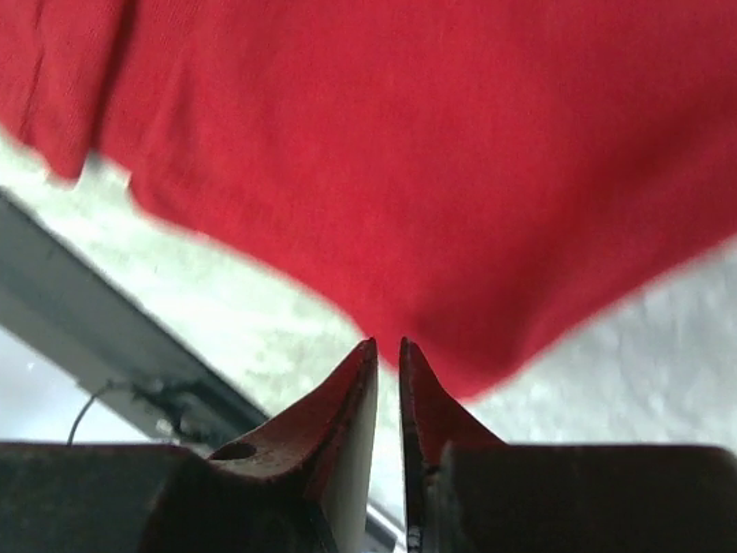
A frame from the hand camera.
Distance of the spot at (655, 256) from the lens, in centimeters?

12.5

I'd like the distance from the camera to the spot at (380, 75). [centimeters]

12.9

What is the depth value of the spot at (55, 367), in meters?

0.344

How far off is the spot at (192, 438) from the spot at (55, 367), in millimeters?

96

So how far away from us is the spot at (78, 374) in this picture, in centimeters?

34.0

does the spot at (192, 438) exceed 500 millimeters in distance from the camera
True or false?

False.

